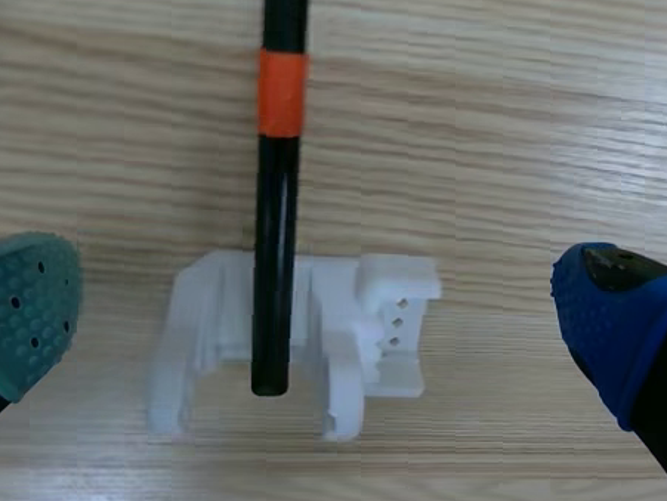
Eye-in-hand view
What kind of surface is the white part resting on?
It is resting on a light surface with a wood-grain pattern.
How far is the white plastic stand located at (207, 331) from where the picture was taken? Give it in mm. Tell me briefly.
175 mm.
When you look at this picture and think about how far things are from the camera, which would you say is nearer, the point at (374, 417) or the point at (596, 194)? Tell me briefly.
Should be the point at (596, 194).
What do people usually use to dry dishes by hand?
A tea towel
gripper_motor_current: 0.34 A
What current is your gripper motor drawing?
My gripper motor is drawing 0.34 A.
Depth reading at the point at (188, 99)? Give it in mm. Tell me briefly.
Close to 173 mm.
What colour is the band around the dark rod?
Orange
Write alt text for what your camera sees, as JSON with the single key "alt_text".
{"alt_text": "A banded rod above a white plastic part, with a gripper fingertip on either side."}
